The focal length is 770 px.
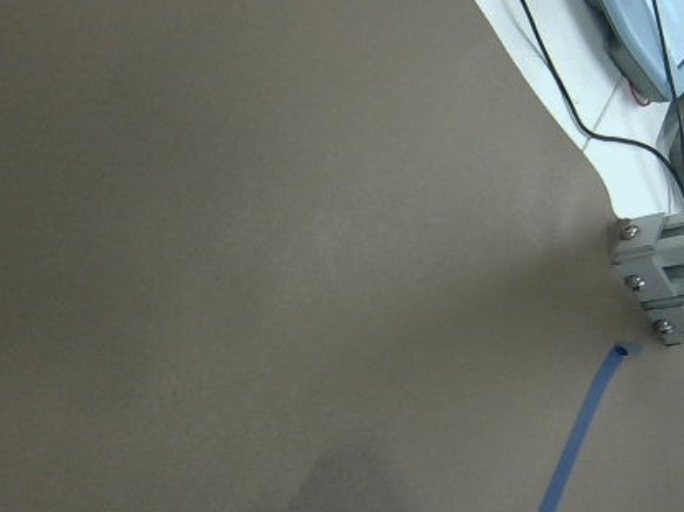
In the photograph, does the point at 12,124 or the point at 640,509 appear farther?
the point at 640,509

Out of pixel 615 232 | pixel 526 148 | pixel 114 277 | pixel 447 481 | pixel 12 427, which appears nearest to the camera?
pixel 12 427

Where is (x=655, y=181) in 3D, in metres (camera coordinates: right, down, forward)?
(0.273, -0.065, 0.658)

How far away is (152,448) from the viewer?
0.227 meters

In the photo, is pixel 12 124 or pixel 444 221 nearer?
pixel 12 124

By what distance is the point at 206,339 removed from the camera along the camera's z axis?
244mm

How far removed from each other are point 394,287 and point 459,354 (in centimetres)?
4.3

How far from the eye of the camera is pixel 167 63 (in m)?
0.251

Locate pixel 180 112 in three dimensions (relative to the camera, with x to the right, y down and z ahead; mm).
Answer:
(-53, -47, 251)

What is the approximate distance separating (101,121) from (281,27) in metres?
0.083

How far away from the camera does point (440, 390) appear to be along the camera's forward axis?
0.305 meters

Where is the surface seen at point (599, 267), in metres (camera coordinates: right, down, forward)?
(0.131, 0.006, 0.388)

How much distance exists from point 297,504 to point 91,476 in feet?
0.231

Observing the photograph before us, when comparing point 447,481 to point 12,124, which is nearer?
point 12,124

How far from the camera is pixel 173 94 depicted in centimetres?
25.1

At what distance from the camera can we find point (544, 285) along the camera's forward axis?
0.359 meters

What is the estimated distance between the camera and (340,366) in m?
0.276

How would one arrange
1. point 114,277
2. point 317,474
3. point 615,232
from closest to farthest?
point 114,277 → point 317,474 → point 615,232

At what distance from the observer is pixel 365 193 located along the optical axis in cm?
29.7

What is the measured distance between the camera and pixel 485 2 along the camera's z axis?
54.9 centimetres

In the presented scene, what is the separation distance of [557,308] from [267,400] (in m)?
0.168

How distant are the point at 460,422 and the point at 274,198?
11.9cm

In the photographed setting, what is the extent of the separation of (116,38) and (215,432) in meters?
0.127
